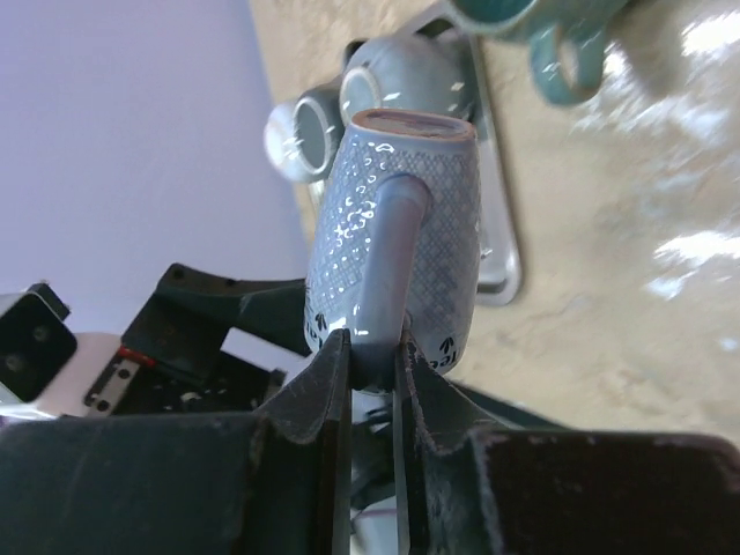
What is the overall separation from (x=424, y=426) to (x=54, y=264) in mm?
675

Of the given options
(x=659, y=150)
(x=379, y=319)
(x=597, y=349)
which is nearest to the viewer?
(x=379, y=319)

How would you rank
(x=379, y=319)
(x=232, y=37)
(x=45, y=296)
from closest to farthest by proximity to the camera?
1. (x=379, y=319)
2. (x=45, y=296)
3. (x=232, y=37)

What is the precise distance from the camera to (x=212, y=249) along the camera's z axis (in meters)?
0.693

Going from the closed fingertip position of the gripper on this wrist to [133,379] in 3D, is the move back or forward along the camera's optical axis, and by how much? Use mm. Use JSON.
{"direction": "forward", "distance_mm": 92}

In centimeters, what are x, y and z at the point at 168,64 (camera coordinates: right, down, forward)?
(-29.6, -30.9, 63.2)

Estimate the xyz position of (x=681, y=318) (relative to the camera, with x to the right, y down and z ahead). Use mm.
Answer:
(195, 22, 290)

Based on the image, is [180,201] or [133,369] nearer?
[133,369]

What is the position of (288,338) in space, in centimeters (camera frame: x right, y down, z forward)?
(-5.3, 3.1, 26.6)

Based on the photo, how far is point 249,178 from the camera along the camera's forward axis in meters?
0.710

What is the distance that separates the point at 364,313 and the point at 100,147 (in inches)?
24.81

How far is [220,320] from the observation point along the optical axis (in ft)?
0.877

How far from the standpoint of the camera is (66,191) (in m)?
0.587

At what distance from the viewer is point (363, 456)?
495 millimetres

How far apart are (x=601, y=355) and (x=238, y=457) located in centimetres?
36.4

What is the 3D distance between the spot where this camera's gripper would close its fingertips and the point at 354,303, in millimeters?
14

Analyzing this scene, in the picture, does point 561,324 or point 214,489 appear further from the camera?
point 561,324

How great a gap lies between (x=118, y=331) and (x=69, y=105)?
30.3 centimetres

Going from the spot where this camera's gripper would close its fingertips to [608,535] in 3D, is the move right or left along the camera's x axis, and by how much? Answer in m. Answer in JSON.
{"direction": "right", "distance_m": 0.016}

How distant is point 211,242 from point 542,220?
510 millimetres

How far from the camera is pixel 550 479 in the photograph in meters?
0.031

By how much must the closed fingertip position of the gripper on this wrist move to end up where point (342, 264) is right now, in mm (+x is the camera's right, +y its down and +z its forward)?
(-11, -25, 0)

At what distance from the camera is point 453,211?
14.6cm

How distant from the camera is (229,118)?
684mm

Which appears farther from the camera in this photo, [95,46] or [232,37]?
[232,37]

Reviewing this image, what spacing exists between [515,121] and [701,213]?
0.145 m

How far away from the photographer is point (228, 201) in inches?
27.47
